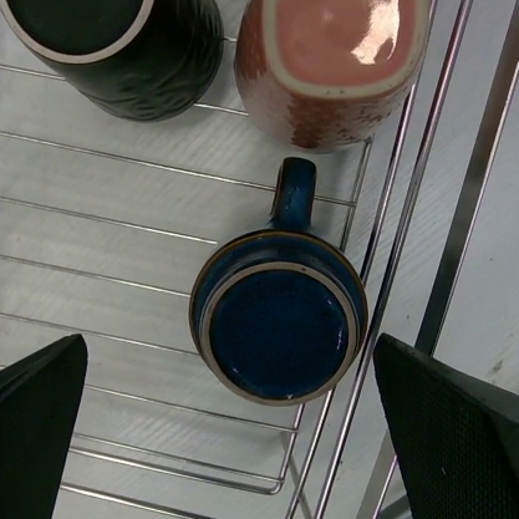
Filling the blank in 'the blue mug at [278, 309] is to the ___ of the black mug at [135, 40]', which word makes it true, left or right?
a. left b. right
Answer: b
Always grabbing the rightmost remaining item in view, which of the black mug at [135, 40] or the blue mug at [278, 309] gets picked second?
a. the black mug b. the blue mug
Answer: a
